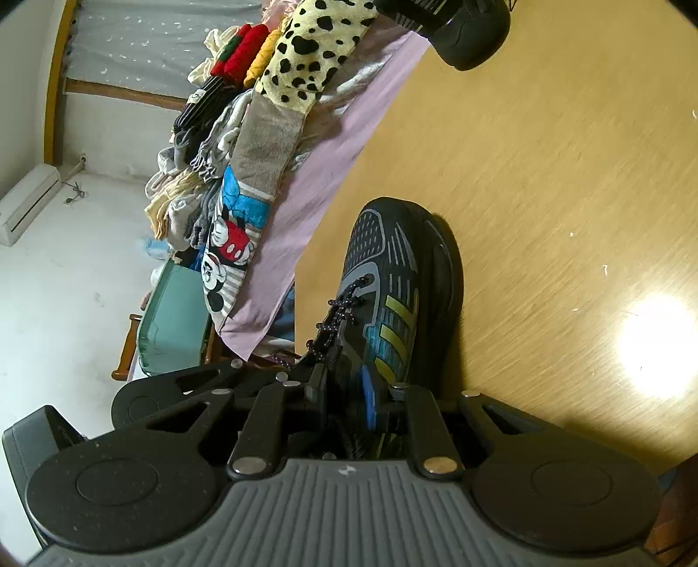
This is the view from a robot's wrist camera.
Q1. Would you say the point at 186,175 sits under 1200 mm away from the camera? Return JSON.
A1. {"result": true}

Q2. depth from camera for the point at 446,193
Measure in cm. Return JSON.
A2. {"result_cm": 26.4}

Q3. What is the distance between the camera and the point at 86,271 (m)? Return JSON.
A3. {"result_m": 1.605}

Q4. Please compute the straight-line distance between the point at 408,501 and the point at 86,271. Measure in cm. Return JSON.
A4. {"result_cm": 229.6}

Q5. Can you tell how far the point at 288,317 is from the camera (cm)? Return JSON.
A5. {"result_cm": 79.9}

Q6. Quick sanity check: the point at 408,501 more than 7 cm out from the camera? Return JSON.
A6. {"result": false}

